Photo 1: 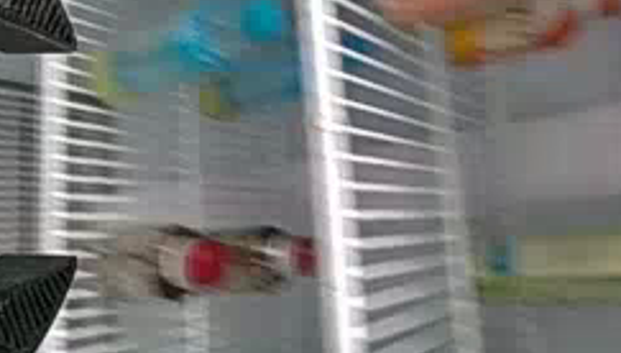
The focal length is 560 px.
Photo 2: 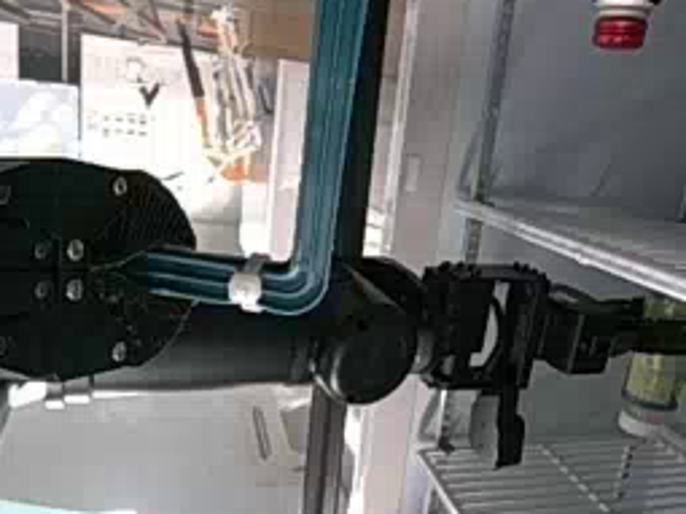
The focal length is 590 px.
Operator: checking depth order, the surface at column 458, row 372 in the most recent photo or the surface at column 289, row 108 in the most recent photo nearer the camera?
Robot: Looks like the surface at column 458, row 372 in the most recent photo.
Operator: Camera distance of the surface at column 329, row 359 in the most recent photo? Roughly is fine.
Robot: Close to 36 centimetres.
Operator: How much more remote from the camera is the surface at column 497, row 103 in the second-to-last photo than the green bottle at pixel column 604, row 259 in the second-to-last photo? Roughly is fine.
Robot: 21 centimetres behind.
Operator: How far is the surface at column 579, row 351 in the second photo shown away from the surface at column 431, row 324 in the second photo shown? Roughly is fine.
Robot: 10 centimetres or so.
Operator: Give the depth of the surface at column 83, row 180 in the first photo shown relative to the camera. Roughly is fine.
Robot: Approximately 50 centimetres.
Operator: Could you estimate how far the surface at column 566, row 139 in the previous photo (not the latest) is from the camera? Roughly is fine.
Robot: The camera is 56 centimetres from the surface at column 566, row 139 in the previous photo (not the latest).
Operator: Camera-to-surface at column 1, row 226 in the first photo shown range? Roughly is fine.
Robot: Around 86 centimetres.
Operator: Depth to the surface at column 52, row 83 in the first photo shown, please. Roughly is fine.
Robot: Close to 47 centimetres.
